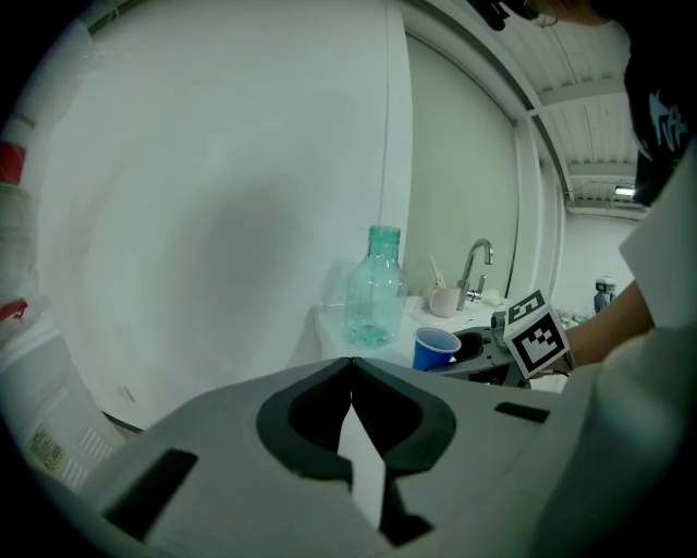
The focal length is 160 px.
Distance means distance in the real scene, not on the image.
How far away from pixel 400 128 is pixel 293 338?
0.684 m

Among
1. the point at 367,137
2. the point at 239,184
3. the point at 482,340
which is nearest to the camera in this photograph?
the point at 482,340

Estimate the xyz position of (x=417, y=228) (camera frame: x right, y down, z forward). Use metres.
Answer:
(0.289, -0.207, 0.641)

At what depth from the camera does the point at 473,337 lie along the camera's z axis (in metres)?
0.222

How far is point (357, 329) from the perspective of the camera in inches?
12.60

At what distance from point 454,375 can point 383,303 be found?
172 millimetres

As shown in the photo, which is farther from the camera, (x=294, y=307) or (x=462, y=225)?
(x=462, y=225)

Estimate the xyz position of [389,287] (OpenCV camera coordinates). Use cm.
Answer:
(7.8, 1.8, 30.7)

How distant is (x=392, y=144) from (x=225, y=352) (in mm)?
740

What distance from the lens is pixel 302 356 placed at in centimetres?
43.1

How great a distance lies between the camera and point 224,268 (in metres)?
0.326

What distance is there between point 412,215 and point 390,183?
0.252 m

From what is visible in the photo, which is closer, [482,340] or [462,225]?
[482,340]

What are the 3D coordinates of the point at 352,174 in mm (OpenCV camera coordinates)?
(10, -261, 376)

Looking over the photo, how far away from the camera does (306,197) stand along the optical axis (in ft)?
1.165

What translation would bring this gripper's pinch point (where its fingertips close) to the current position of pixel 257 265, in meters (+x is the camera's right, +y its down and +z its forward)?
(-0.217, -0.082, 0.240)

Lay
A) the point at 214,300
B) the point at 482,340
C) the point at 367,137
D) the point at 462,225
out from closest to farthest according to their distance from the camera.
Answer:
1. the point at 482,340
2. the point at 214,300
3. the point at 367,137
4. the point at 462,225

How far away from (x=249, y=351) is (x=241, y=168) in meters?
0.455

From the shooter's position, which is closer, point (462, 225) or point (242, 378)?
point (242, 378)

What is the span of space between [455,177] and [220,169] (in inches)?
38.07

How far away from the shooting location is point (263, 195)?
322 millimetres

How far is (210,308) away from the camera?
329 millimetres

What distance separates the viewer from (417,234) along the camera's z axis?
0.647m

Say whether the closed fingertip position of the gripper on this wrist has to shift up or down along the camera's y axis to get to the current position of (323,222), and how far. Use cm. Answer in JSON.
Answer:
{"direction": "up", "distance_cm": 18.5}

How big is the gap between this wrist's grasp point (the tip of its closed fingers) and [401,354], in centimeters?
23.5

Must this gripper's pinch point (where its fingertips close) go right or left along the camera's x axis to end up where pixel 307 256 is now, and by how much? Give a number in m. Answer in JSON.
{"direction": "left", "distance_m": 0.106}

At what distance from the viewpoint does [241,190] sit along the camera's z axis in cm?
30.3
